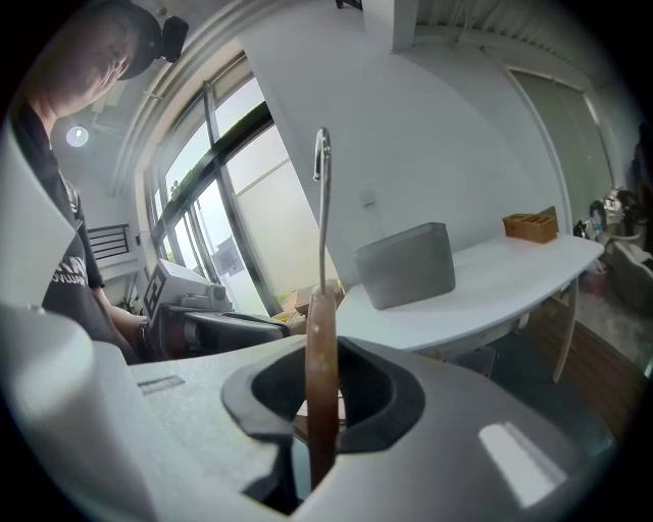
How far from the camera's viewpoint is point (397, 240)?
2.300ft

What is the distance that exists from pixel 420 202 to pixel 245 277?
6.322 feet

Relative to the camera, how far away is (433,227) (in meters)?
0.574

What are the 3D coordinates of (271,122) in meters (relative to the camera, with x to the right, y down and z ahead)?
(-0.584, -1.434, 1.260)

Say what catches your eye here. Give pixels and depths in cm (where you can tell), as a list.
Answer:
- hanger (321, 348)
- grey container (408, 266): 48.8 cm

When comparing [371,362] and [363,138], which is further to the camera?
[363,138]

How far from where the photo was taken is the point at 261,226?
1.586m

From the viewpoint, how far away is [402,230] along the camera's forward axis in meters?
0.936

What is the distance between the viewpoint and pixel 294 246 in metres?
1.540

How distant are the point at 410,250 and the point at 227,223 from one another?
196.6cm

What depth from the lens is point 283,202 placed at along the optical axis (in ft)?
4.818

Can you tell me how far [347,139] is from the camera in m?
0.887

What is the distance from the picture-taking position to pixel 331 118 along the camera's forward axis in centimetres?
87.4

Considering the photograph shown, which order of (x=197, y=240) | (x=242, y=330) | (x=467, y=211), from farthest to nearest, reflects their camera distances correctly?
(x=197, y=240)
(x=467, y=211)
(x=242, y=330)

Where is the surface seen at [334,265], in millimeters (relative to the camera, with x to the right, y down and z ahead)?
(49, 51, 1096)

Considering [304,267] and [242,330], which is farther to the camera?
[304,267]

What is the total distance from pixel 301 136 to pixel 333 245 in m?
0.844

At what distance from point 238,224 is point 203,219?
2.479ft
